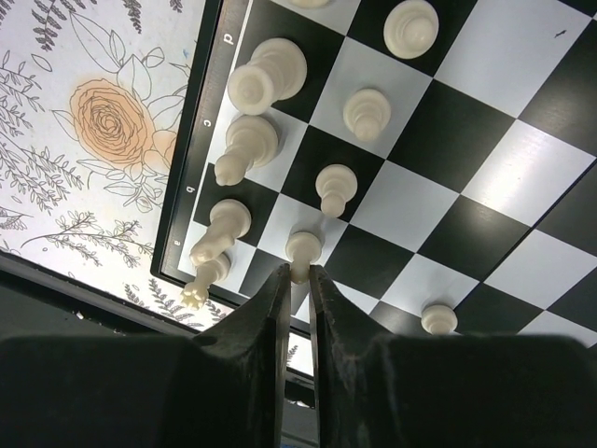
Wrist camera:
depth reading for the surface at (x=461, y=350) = 3.3 centimeters
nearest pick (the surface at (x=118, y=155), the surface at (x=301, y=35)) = the surface at (x=301, y=35)
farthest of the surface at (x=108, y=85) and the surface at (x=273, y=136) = the surface at (x=108, y=85)
